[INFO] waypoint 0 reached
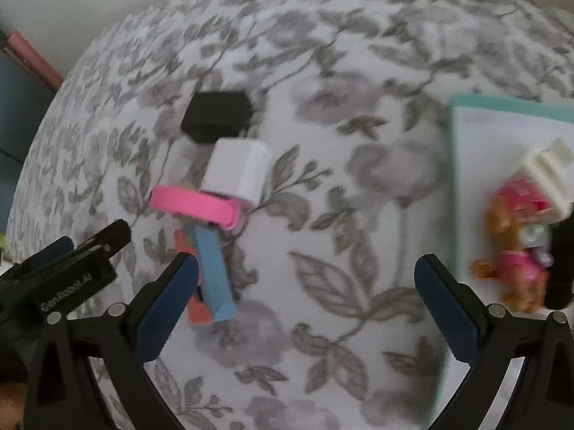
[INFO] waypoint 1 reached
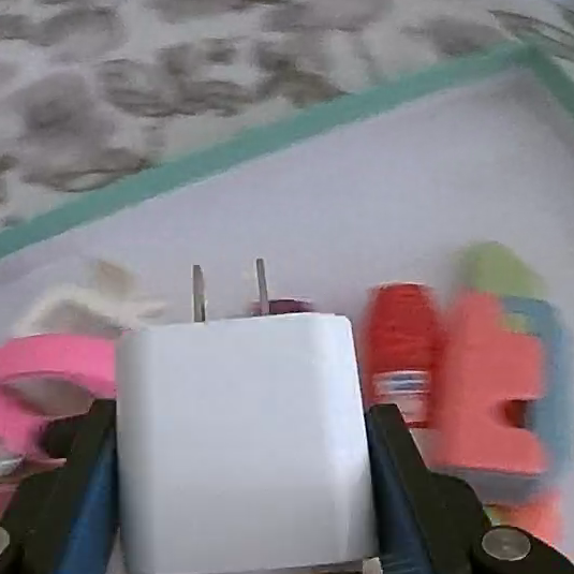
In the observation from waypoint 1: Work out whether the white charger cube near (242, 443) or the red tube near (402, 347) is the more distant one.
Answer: red tube
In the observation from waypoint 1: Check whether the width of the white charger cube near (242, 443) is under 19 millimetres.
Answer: No
